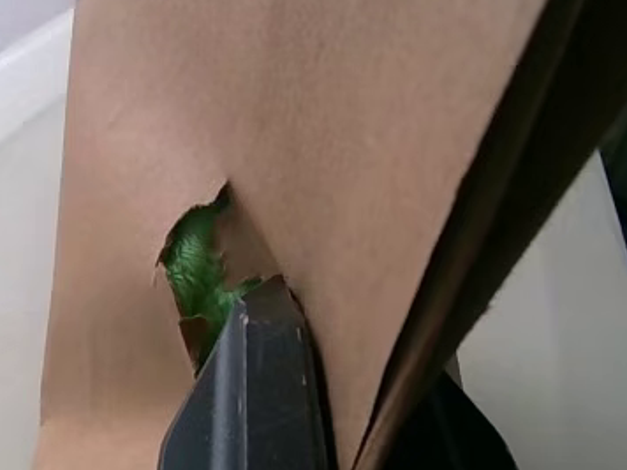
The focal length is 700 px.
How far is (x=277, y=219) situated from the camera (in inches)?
3.65

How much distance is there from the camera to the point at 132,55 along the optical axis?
13.5cm

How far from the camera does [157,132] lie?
127 mm

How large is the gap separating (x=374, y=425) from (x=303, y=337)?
0.014 m

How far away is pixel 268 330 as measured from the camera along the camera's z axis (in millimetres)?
73

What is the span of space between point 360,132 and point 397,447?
3.1 cm

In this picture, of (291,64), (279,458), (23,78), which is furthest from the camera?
(23,78)

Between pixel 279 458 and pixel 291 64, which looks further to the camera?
pixel 291 64

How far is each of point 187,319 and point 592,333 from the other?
0.246 metres

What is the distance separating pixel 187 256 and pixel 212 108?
24mm

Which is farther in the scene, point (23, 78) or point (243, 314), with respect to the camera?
point (23, 78)

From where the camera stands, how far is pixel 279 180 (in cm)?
9.2

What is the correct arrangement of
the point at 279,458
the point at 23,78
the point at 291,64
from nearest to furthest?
the point at 279,458
the point at 291,64
the point at 23,78

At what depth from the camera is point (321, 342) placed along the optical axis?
74 millimetres

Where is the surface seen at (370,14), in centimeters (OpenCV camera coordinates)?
(0.5, -2.2, 7.0)

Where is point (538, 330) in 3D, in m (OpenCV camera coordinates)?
(0.096, 0.042, 0.308)

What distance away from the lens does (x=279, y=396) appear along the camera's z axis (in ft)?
0.207

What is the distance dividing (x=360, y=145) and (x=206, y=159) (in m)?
0.046

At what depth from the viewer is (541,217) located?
0.065m

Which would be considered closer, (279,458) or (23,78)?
(279,458)

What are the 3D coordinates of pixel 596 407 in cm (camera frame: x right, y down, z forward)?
(11.0, 6.8, 27.8)

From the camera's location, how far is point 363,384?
65 millimetres

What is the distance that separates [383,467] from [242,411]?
0.045ft
